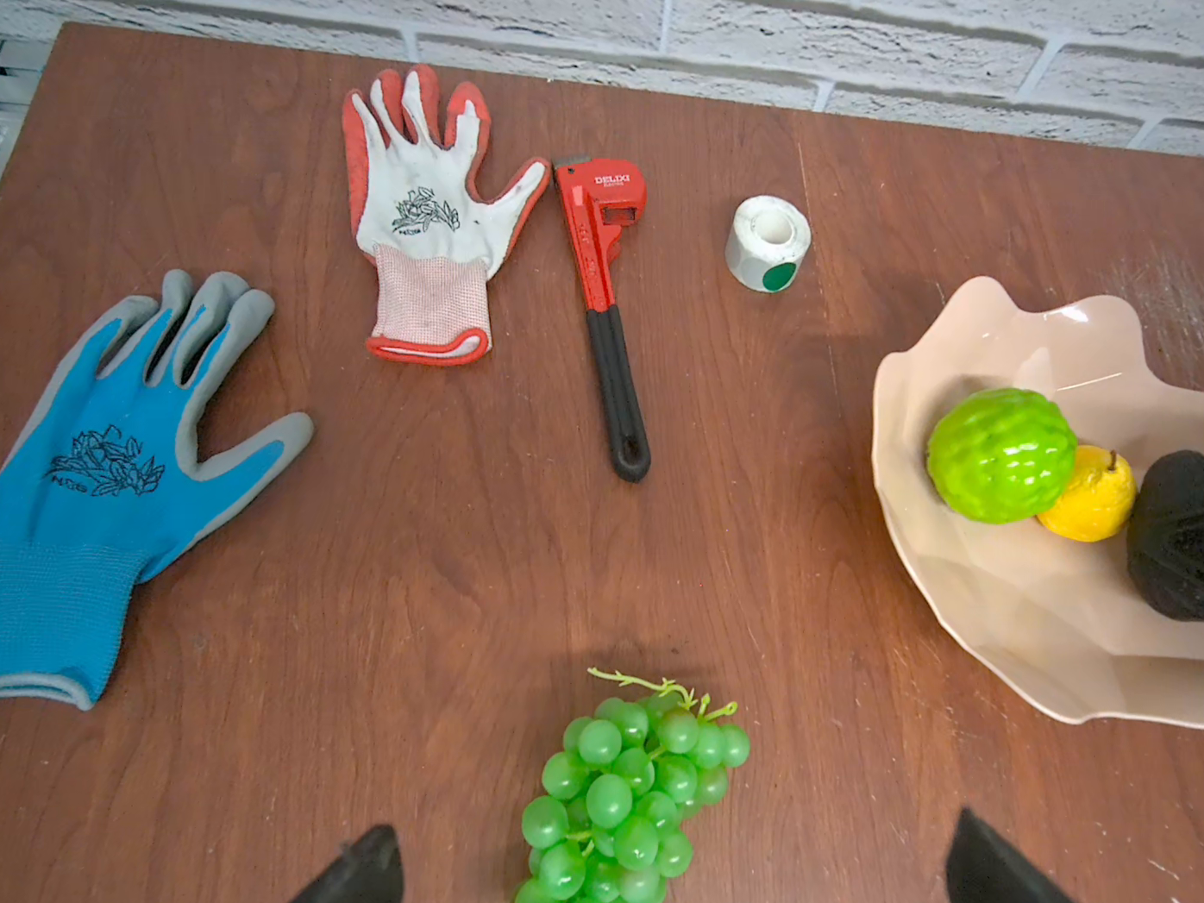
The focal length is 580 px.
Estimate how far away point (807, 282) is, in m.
0.419
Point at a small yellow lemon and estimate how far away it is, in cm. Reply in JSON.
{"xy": [1086, 516], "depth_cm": 34.3}
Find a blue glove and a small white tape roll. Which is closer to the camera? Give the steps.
Blue glove: pixel (103, 498), depth ≈ 28.8 cm
Small white tape roll: pixel (770, 235), depth ≈ 40.0 cm
Comparison: 28.8 < 40.0
Answer: blue glove
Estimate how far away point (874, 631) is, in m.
0.342
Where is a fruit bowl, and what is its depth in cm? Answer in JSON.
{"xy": [1034, 598], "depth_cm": 35.6}
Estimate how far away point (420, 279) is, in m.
0.349
